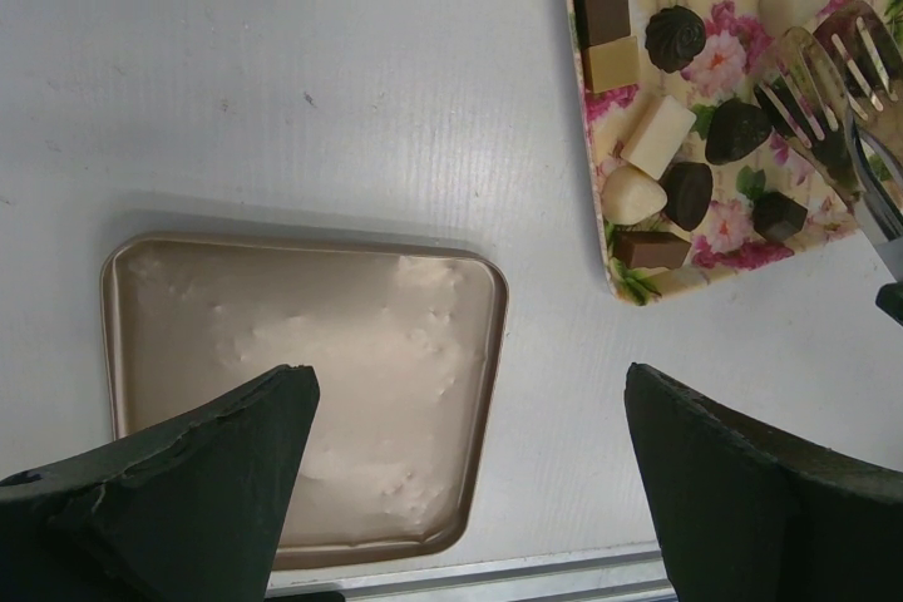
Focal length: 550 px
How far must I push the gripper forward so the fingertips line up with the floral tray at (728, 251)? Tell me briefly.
Roughly 15.2 cm ahead of the tips.
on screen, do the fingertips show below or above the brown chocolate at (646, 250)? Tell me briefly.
The fingertips appear below the brown chocolate at (646, 250) in the photo.
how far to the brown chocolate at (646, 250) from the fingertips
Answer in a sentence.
The gap is 17.2 cm.
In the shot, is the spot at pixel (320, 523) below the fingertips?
Yes.
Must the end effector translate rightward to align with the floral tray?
Yes
